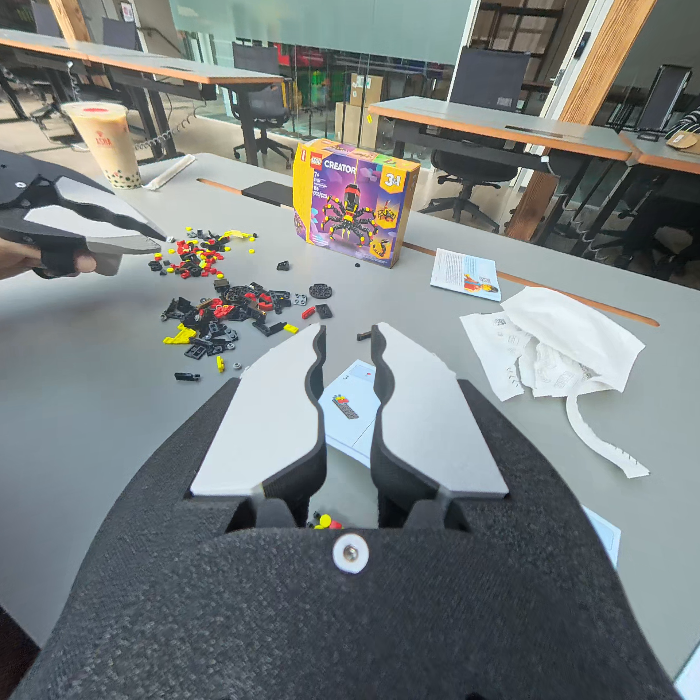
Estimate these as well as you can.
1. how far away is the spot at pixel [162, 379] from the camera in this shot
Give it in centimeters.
29 centimeters
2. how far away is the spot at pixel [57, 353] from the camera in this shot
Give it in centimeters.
30 centimeters
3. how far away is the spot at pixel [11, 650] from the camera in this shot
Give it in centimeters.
17 centimeters
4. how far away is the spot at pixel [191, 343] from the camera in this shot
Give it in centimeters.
32 centimeters
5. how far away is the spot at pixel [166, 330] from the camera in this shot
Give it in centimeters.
34 centimeters
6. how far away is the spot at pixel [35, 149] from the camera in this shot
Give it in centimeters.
285 centimeters
